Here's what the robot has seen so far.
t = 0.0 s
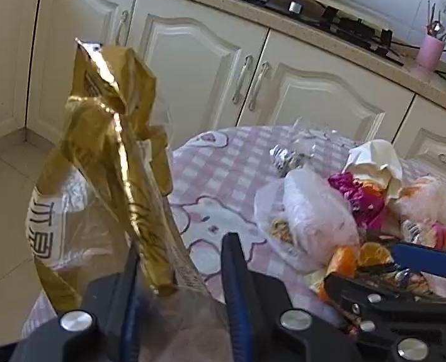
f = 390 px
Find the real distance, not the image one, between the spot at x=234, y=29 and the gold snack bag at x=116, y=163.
94.4cm
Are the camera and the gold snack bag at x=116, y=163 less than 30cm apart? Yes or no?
yes
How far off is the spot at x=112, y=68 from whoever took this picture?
12.9cm
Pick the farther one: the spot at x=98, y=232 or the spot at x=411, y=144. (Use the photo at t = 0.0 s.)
the spot at x=411, y=144
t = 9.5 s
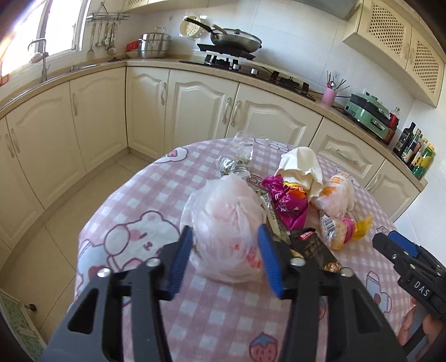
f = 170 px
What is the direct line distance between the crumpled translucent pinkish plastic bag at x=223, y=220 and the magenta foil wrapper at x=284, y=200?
9.7cm
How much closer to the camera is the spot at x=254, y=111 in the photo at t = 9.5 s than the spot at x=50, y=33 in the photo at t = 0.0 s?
44.6cm
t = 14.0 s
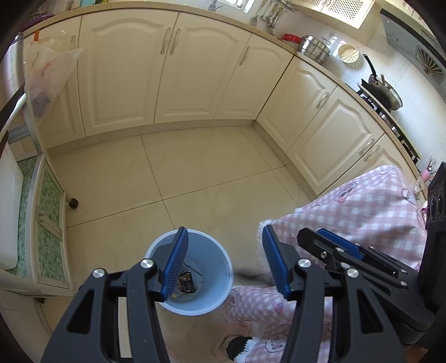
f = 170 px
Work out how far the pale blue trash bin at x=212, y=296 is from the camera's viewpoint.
44.8cm
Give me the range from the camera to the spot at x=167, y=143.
100.5cm
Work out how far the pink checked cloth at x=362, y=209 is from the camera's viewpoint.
22.1cm
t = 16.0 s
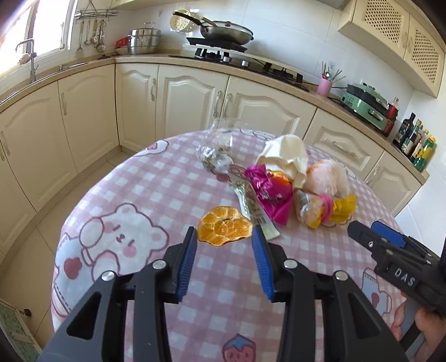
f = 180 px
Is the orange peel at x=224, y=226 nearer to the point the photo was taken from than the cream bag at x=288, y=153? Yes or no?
yes
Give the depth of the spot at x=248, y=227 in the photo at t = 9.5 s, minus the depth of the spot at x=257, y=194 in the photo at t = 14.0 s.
-90.0cm
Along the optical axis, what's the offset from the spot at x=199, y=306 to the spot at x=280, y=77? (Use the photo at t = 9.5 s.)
74.4cm
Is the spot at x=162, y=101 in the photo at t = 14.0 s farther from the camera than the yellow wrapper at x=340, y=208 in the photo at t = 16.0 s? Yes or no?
yes
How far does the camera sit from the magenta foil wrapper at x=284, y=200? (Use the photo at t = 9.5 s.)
18.9cm
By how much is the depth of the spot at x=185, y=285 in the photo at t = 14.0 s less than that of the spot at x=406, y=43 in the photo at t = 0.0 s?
73.3cm
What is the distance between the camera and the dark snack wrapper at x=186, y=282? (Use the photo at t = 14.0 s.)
57.3cm
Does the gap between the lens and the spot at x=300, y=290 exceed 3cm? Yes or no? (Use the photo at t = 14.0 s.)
yes
